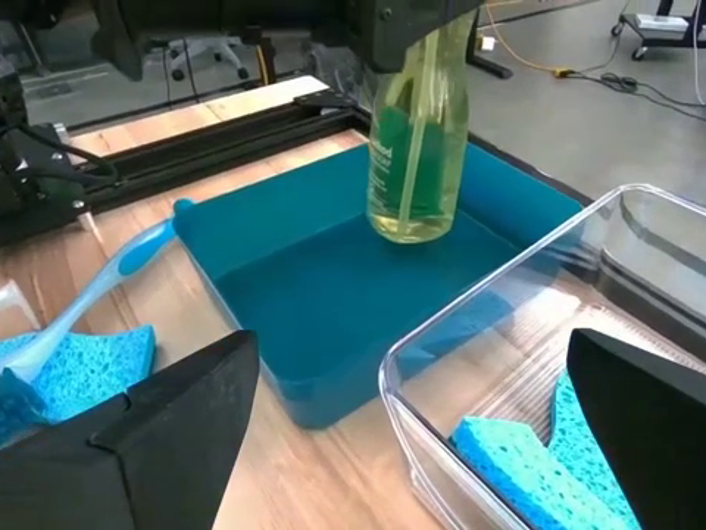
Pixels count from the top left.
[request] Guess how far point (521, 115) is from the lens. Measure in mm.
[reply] 2596 mm
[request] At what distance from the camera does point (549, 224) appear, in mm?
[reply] 383 mm
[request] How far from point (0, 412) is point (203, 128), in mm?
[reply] 384 mm
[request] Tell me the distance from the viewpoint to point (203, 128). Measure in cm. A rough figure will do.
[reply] 57 cm
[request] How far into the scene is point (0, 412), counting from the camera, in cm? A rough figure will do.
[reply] 27 cm
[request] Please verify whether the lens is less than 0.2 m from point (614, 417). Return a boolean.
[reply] true
